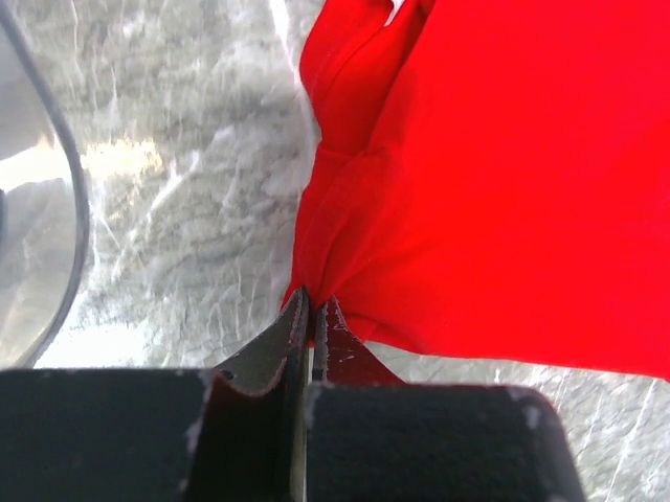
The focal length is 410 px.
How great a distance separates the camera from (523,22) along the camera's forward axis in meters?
0.158

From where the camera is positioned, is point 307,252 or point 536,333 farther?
point 536,333

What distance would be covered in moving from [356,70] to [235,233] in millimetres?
78

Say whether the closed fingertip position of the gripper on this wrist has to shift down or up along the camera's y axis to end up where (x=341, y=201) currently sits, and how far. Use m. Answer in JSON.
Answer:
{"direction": "up", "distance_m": 0.038}

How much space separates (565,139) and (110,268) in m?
0.192

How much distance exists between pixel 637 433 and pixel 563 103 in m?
0.235

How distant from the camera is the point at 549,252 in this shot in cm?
18.7

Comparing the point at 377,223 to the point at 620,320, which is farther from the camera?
the point at 620,320

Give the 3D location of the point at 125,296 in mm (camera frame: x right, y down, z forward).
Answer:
(-79, 16, 155)

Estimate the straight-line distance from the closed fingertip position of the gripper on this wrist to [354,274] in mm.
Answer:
23

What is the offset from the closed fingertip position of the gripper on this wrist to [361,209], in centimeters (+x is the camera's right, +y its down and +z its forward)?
(1.7, -3.4, 0.8)

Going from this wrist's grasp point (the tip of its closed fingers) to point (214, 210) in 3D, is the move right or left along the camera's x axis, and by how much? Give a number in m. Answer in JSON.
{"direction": "left", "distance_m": 0.040}

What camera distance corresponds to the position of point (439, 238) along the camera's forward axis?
17.5 centimetres

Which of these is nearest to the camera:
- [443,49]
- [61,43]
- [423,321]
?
[61,43]

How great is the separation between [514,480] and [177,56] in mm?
158

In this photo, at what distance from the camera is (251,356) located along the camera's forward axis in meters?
0.087

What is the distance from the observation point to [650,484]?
0.288 m

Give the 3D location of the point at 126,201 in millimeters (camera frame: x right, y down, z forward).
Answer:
(-75, -19, 148)

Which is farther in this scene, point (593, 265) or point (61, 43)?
point (593, 265)

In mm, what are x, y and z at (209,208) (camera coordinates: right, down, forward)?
(-48, -17, 158)

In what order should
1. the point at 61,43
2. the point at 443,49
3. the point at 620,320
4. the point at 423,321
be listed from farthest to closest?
1. the point at 620,320
2. the point at 423,321
3. the point at 443,49
4. the point at 61,43

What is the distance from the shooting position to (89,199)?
0.473 ft

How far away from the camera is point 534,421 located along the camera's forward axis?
0.031 m

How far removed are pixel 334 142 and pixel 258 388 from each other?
0.373ft

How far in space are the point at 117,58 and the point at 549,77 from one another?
16.4 centimetres

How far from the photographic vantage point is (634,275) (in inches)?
7.77

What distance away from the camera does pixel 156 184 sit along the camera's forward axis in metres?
0.150
